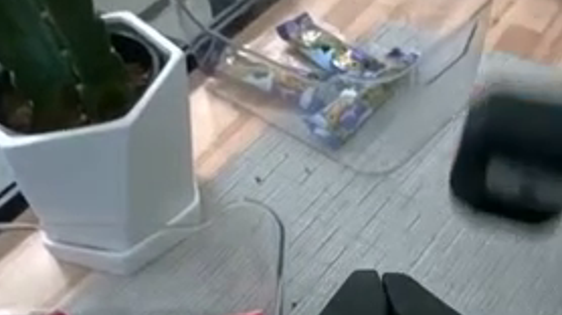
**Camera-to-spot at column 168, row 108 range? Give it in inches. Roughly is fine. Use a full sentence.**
The z-distance from the camera to the spot at column 168, row 108 is 17 inches.

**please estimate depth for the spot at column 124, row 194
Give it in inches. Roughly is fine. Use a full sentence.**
The z-distance from the camera to the spot at column 124, row 194 is 17 inches.

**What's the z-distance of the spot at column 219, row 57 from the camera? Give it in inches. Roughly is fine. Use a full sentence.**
The z-distance from the camera to the spot at column 219, row 57 is 26 inches.

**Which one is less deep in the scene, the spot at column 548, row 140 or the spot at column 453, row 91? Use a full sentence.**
Of the spot at column 548, row 140 and the spot at column 453, row 91, nearest the camera position is the spot at column 548, row 140.

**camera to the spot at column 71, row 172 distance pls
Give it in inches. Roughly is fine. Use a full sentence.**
The distance between the lens and the spot at column 71, row 172 is 17 inches.

